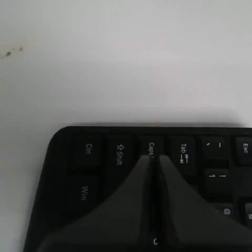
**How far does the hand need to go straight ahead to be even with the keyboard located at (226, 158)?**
Counting only the direction the gripper points, the keyboard located at (226, 158) is ahead of the jaw tips by 3.3 centimeters.

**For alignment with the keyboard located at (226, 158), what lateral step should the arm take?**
The horizontal offset in the image from the tool tip to the keyboard located at (226, 158) is 4.3 centimeters to the right.

